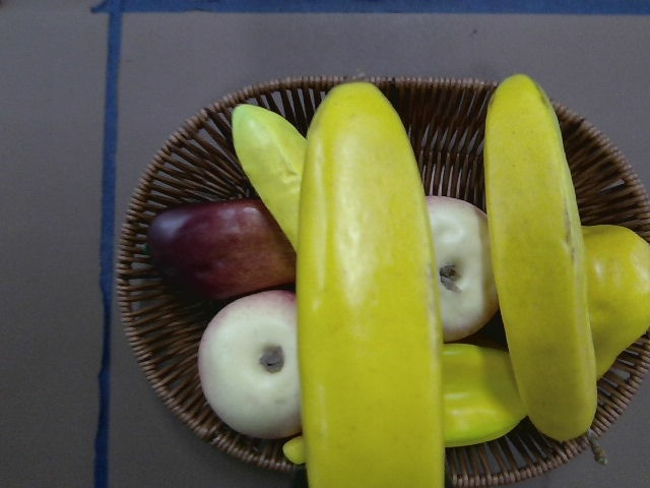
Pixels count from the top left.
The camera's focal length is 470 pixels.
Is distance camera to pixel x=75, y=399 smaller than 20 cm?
No
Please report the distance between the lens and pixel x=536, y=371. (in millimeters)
I'd estimate 207 mm.
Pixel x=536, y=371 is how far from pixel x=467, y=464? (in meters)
Around 0.097 m, point to point.
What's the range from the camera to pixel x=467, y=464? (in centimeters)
It's roughly 27.2 cm from the lens.
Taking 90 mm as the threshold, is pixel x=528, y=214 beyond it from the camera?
Yes
